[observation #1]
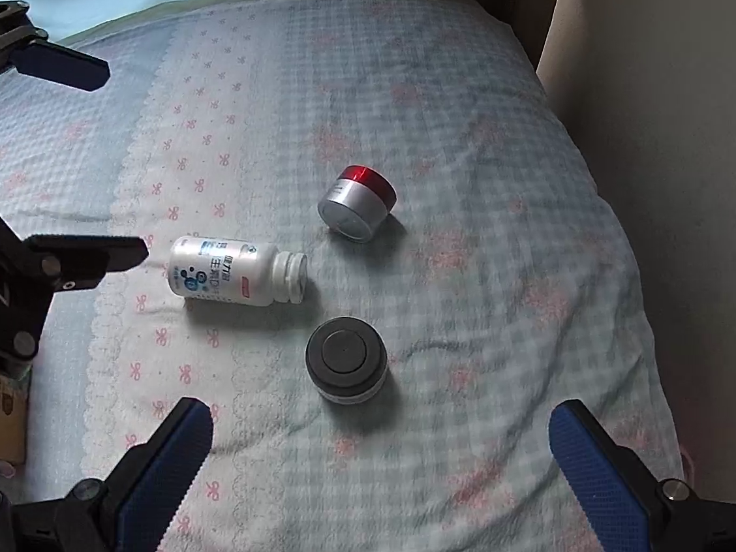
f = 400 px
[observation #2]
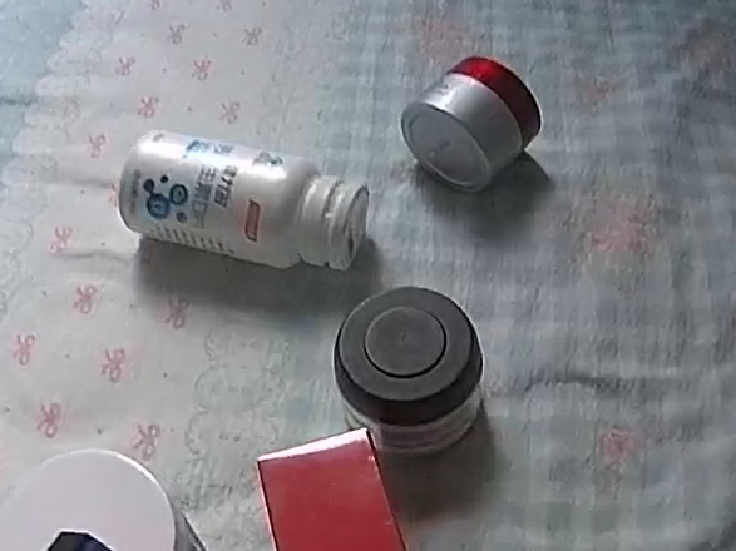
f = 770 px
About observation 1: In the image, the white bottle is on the left.
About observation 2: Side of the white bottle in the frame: left.
